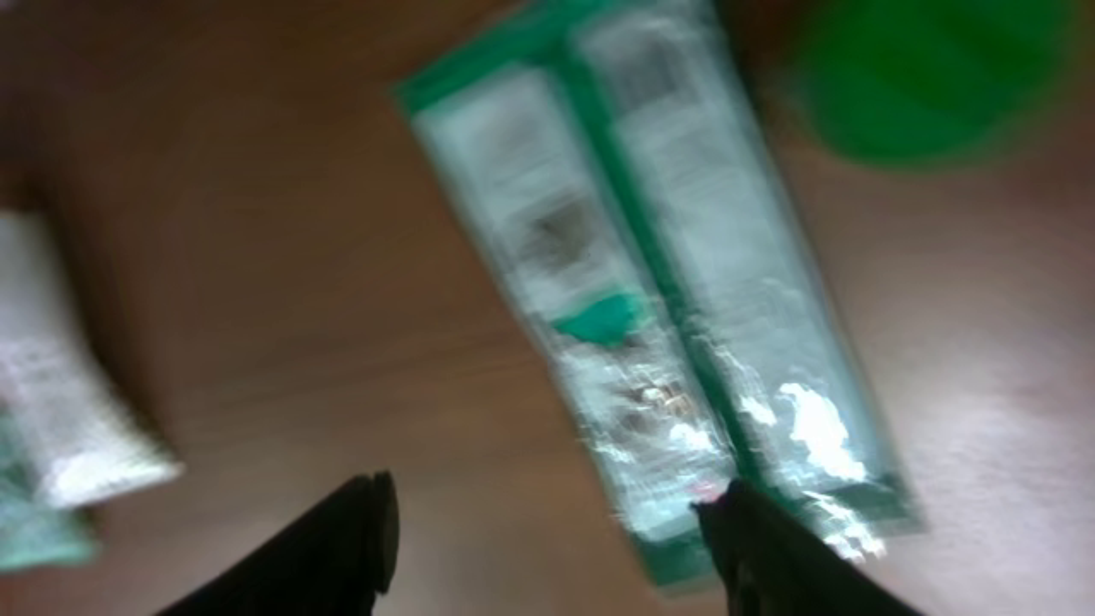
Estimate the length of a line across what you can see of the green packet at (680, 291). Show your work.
Real span ≈ 13.8 cm
Edge pixels: (547, 360), (798, 231)
Span in the image = √((798 − 547)² + (360 − 231)²) = 282 px
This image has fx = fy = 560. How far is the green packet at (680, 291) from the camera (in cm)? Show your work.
Depth = focal length × real span ÷ span in the image = 560 × 13.8 ÷ 282 = 27.4 cm
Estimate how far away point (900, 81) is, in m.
0.24
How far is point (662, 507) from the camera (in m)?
0.30
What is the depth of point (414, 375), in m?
0.32
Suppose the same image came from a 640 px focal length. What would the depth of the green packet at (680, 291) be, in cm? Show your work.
Depth = focal length × real span ÷ span in the image = 640 × 13.8 ÷ 282 = 31.3 cm
